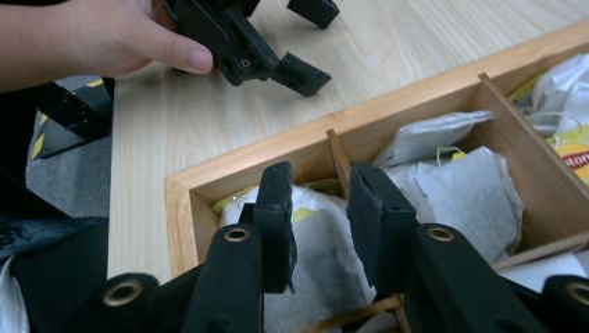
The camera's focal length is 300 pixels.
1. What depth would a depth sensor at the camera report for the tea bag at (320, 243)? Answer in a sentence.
The tea bag at (320, 243) sits about 4.5 inches away.
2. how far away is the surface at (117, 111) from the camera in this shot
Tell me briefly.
Roughly 11.1 inches from the viewpoint.
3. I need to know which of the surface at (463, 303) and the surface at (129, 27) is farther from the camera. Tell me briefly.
Looks like the surface at (129, 27).
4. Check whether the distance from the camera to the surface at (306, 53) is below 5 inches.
no
